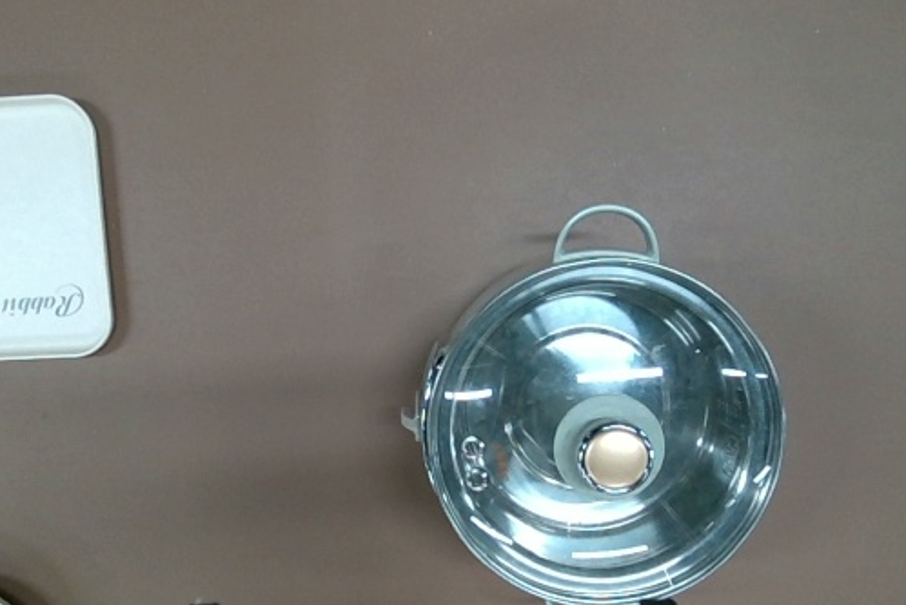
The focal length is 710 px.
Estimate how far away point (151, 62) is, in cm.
58.4
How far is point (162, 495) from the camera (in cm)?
62.4
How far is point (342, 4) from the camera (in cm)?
57.5
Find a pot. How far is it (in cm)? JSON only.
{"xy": [596, 418], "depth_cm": 43.4}
